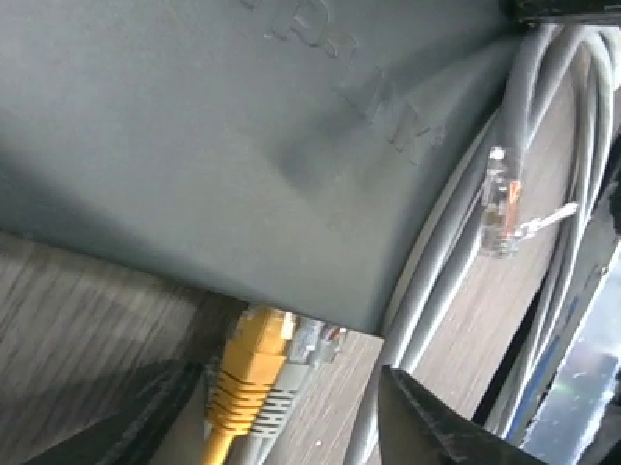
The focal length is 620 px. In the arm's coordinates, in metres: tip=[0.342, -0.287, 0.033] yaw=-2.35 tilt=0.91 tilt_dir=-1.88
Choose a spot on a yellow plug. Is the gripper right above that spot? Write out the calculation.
Yellow plug: at (245, 381)
Spot straight below the gripper: (287, 374)
Gap right in the picture ≈ -0.016 m
Gap up in the picture ≈ 0.008 m
Picture right, in the arm's axes = (cos(yaw), sin(yaw)) = (cos(-2.35), sin(-2.35)) = (-0.703, -0.711)
Picture up, in the arm's axes = (-sin(yaw), cos(yaw)) = (0.711, -0.703)
Move = gap right × picture right + gap up × picture up = -0.016 × (-0.703, -0.711) + 0.008 × (0.711, -0.703) = (0.017, 0.006) m
Goal = tip + move = (0.342, -0.287) + (0.017, 0.006) = (0.359, -0.281) m
Distance to move = √(0.017² + 0.006²) = 0.018 m
Lined up (within 0.02 m)? 0.018 < 0.02, so yes
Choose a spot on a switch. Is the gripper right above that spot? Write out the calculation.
Switch: at (114, 95)
Spot straight below the gripper: (287, 374)
Gap right in the picture ≈ -0.043 m
Gap up in the picture ≈ 0.073 m
Picture right, in the arm's axes = (cos(yaw), sin(yaw)) = (cos(-2.35), sin(-2.35)) = (-0.703, -0.711)
Picture up, in the arm's axes = (-sin(yaw), cos(yaw)) = (0.711, -0.703)
Move = gap right × picture right + gap up × picture up = -0.043 × (-0.703, -0.711) + 0.073 × (0.711, -0.703) = (0.082, -0.021) m
Goal = tip + move = (0.342, -0.287) + (0.082, -0.021) = (0.424, -0.308) m
Distance to move = √(0.082² + (-0.021)²) = 0.085 m
Lined up (within 0.02 m)? 0.085 ≥ 0.02, so no
